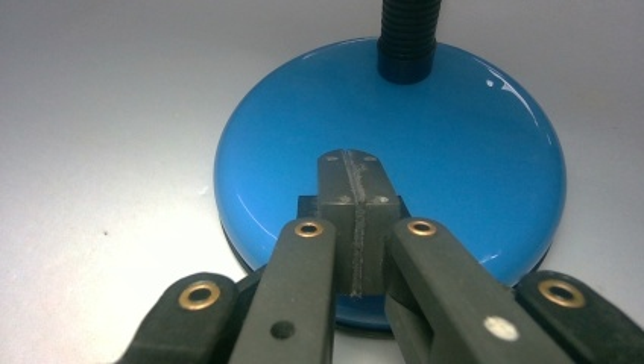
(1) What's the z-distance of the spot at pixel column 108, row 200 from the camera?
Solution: about 15.5 centimetres
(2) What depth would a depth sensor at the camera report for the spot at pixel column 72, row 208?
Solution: about 15.4 centimetres
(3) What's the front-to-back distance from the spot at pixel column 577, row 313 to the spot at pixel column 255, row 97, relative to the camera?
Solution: about 9.7 centimetres
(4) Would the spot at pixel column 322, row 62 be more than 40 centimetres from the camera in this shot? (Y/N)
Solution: N
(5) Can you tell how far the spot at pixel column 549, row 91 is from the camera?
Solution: about 16.7 centimetres
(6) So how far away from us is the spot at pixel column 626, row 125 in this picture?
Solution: about 15.1 centimetres
